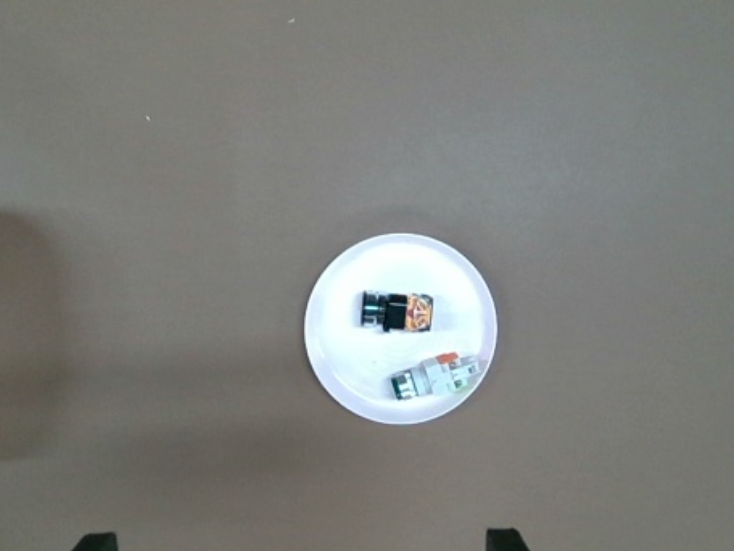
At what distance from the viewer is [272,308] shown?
24.25 inches

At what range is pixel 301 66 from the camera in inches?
23.98

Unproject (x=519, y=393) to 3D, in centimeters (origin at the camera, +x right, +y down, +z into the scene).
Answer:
(15.1, 11.8, 61.9)

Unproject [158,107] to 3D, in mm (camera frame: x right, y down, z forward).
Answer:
(-204, -163, 609)

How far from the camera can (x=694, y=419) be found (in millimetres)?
621

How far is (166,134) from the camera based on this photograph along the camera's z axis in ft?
2.002

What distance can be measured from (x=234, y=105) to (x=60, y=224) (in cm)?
21.0

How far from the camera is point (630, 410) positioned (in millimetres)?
620

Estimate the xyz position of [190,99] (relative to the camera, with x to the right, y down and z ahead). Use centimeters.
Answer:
(-17.2, -17.1, 60.9)

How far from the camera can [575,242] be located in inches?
24.22

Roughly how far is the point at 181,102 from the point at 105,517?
1.412 feet

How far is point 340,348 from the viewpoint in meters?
0.612

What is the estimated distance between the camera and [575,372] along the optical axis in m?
0.619

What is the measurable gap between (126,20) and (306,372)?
38.5 cm

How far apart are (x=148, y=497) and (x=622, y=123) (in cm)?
60.0

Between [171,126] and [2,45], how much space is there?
0.184 metres

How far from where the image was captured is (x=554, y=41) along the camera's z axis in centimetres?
61.0

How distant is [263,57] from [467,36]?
0.196 m
